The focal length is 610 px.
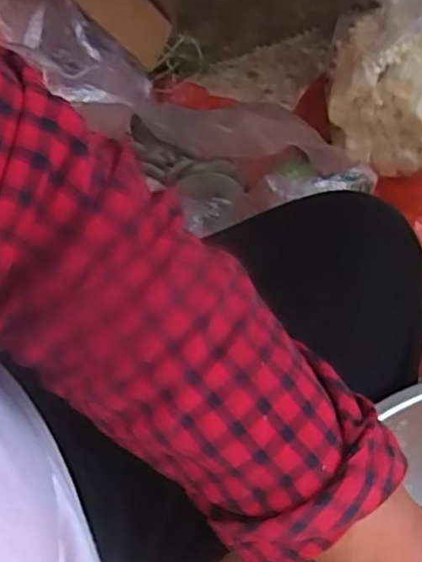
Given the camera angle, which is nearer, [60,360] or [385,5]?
[60,360]

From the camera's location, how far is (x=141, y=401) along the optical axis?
25.3cm

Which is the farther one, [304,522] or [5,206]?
[304,522]

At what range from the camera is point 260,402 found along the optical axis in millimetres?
252

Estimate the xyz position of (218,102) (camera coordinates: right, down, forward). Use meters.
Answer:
(0.016, -0.325, 1.143)

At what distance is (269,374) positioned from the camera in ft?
0.836

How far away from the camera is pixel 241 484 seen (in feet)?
0.847

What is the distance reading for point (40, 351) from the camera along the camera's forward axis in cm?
25.9

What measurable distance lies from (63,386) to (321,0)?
1.405 meters

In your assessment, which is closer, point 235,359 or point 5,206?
point 5,206

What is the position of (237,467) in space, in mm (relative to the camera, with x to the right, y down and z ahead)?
(11, 77, 252)

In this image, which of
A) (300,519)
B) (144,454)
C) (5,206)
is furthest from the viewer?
(144,454)

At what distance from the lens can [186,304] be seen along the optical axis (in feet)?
0.810

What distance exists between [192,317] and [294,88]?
1.023m

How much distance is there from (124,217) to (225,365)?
7.1 cm

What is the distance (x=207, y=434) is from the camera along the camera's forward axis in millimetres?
251

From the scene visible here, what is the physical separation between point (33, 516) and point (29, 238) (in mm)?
114

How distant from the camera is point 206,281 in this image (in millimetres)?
256

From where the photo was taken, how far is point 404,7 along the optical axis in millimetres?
605

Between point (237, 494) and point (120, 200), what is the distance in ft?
0.436

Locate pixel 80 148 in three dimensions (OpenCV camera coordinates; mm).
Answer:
(-48, -49, 237)

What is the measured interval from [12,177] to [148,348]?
80mm

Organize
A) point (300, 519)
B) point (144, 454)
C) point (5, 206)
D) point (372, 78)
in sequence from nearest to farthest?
point (5, 206), point (300, 519), point (144, 454), point (372, 78)
